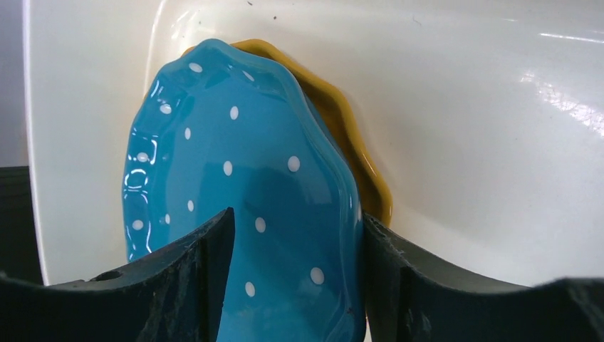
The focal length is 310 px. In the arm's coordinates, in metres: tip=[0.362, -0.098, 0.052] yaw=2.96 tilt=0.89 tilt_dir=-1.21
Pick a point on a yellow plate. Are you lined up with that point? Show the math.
Yellow plate: at (327, 99)
Spot straight below the gripper: (294, 215)
Error right in the image ≈ 0.004 m
Error up in the image ≈ 0.057 m
Image right, in the arm's axes = (cos(yaw), sin(yaw)) = (cos(2.96), sin(2.96)) = (-0.984, 0.181)
Image up, in the arm's axes = (-sin(yaw), cos(yaw)) = (-0.181, -0.984)
Move = error right × image right + error up × image up = 0.004 × (-0.984, 0.181) + 0.057 × (-0.181, -0.984) = (-0.014, -0.055) m
New position = tip + move = (0.362, -0.098) + (-0.014, -0.055) = (0.348, -0.153) m
Length of the move = √((-0.014)² + (-0.055)²) = 0.057 m
Lined up (within 0.02 m)? 0.057 ≥ 0.02, so no
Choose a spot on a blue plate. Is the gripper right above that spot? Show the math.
Blue plate: at (231, 147)
Spot straight below the gripper: (294, 215)
Error right in the image ≈ -0.038 m
Error up in the image ≈ 0.032 m
Image right, in the arm's axes = (cos(yaw), sin(yaw)) = (cos(2.96), sin(2.96)) = (-0.984, 0.181)
Image up, in the arm's axes = (-sin(yaw), cos(yaw)) = (-0.181, -0.984)
Move = error right × image right + error up × image up = -0.038 × (-0.984, 0.181) + 0.032 × (-0.181, -0.984) = (0.032, -0.038) m
New position = tip + move = (0.362, -0.098) + (0.032, -0.038) = (0.394, -0.136) m
Length of the move = √(0.032² + (-0.038)²) = 0.050 m
Lined up (within 0.02 m)? 0.050 ≥ 0.02, so no
